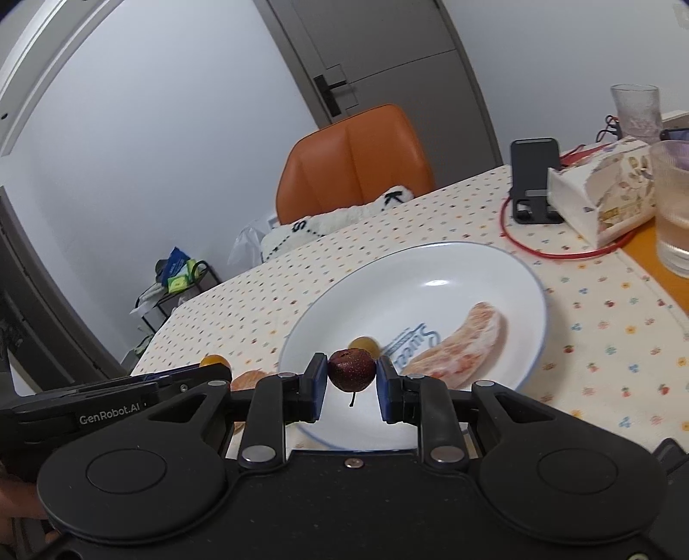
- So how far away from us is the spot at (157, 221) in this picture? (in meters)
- About 1.776 m.
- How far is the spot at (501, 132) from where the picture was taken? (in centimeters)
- About 142.3 cm.
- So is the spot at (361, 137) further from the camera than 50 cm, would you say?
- Yes.
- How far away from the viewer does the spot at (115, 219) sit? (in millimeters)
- About 1740 mm.
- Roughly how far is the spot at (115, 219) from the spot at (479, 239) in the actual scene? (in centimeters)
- About 231.1 cm.
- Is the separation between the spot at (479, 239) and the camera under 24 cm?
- No.
